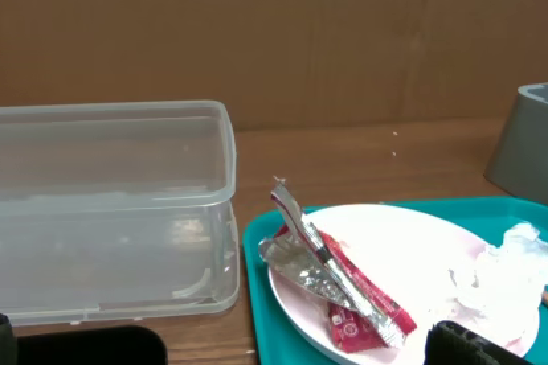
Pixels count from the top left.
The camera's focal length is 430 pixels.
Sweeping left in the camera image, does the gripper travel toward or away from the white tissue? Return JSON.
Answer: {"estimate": "away from"}
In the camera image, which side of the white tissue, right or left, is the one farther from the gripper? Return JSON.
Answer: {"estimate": "right"}
